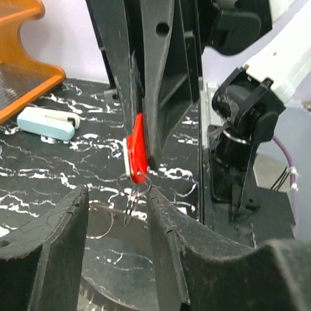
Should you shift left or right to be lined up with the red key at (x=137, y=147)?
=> right
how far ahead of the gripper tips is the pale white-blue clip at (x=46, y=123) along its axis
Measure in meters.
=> about 0.274 m
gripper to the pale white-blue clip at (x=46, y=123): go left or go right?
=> left
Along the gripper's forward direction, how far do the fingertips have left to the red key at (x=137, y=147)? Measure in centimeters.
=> about 1.9 cm
